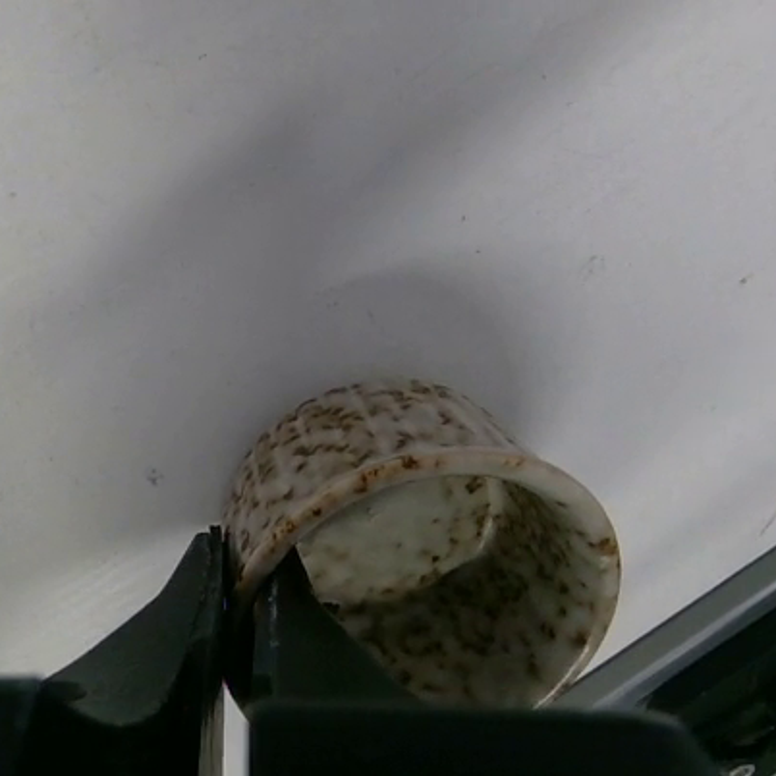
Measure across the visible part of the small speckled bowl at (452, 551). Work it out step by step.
Real size ≈ 7.4 cm
Edges: (254, 447), (604, 632)
Size in the image = sqrt((604 - 254)^2 + (632 - 447)^2) = 396 px
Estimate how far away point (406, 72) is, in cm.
12.6
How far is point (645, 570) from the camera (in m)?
0.205
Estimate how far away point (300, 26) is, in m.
0.118
